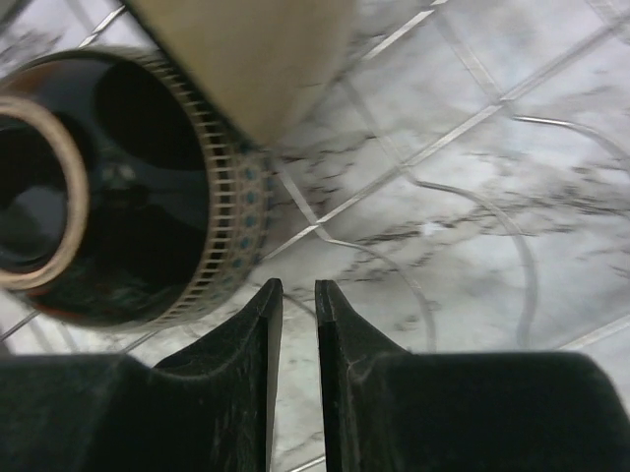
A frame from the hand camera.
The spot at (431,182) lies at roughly 7 in from the camera.
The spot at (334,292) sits 5 in from the camera.
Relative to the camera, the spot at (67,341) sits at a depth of 10 in.
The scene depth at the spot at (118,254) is 4 in.
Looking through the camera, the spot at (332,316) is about 4 in away.
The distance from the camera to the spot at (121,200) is 4 in.
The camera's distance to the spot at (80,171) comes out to 4 in.
